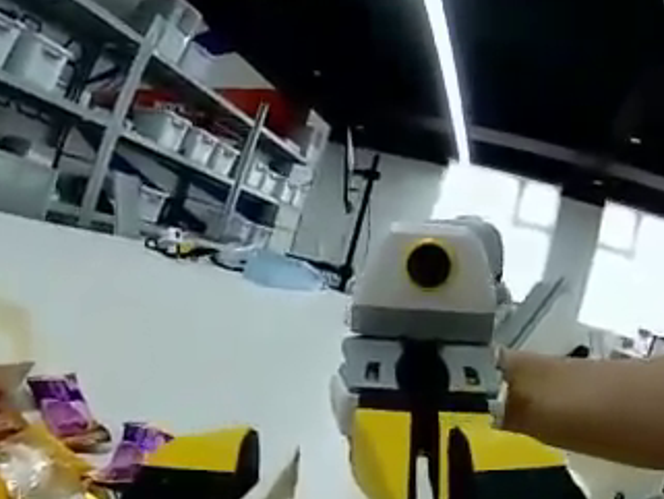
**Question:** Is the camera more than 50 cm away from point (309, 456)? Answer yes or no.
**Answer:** no

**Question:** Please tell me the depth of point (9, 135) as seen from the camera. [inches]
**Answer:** around 84.4 in

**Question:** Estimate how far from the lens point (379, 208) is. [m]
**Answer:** around 5.915 m

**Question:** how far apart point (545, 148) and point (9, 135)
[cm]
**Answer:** around 504.4 cm

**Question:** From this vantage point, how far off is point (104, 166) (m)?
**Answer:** around 2.304 m

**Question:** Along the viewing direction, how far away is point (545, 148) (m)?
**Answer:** around 4.441 m

